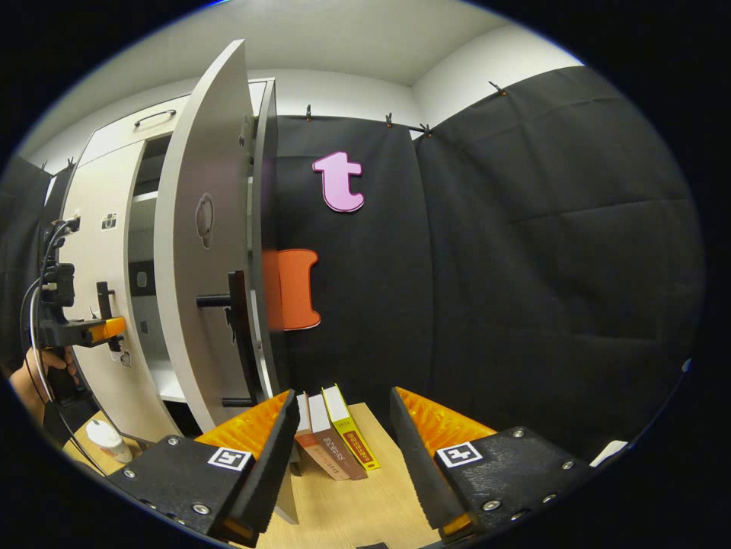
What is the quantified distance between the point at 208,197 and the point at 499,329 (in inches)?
35.39

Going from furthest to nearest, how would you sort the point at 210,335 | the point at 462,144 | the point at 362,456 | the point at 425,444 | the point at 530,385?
the point at 462,144
the point at 530,385
the point at 362,456
the point at 210,335
the point at 425,444

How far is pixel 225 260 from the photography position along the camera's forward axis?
9.92 inches

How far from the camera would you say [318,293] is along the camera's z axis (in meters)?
0.898

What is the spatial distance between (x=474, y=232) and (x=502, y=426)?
863 millimetres

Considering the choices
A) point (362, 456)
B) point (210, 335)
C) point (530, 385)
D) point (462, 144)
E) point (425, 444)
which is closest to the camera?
point (425, 444)

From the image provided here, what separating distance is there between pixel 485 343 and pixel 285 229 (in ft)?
2.894

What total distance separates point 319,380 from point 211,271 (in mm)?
874

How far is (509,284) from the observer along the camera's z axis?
2.368ft

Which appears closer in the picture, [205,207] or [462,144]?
[205,207]

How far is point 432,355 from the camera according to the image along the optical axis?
1042 mm

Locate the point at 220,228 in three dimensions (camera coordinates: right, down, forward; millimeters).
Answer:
(-160, -60, 232)

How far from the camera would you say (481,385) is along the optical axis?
31.33 inches

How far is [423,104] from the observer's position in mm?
1126

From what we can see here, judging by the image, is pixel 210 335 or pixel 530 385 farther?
pixel 530 385

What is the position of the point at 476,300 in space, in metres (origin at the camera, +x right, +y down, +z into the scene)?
(0.422, 0.106, 0.854)

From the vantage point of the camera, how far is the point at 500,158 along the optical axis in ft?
2.192

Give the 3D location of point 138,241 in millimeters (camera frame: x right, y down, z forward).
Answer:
(-745, -135, 538)

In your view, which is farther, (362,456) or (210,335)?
(362,456)

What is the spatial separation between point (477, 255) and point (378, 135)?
75.1 centimetres

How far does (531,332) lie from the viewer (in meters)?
0.634

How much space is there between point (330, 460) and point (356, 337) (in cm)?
58.7

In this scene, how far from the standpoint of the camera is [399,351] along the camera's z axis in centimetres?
99.5
